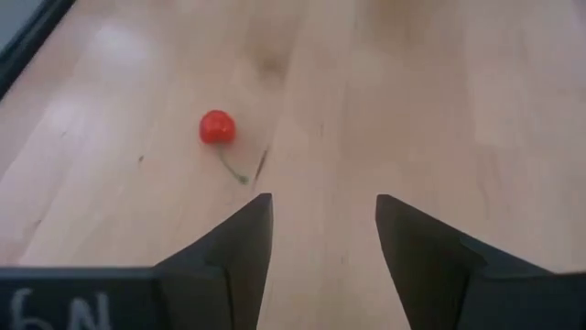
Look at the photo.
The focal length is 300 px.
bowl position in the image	Bowl not visible
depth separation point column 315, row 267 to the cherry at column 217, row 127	2.8 cm
